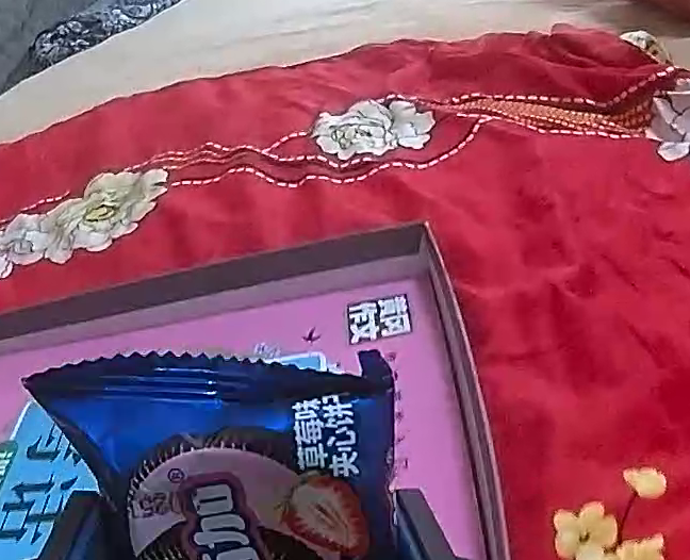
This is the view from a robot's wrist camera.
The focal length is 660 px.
Give me the direct distance from the spot at pixel (317, 56) to the spot at pixel (259, 77).
A: 7 inches B: 4 inches
Answer:
B
Is the gap between the camera and the spot at pixel (60, 209) smaller than 40 inches?
A: Yes B: No
Answer:
A
When you look at this picture and think about how far things are from the camera, which would you say is nearer, the spot at pixel (12, 104) or the spot at pixel (540, 178)?
A: the spot at pixel (540, 178) B: the spot at pixel (12, 104)
Answer:
A
Please tell me the depth of the spot at pixel (317, 56) as seen from the camera.
A: 28 inches B: 53 inches
Answer:
A
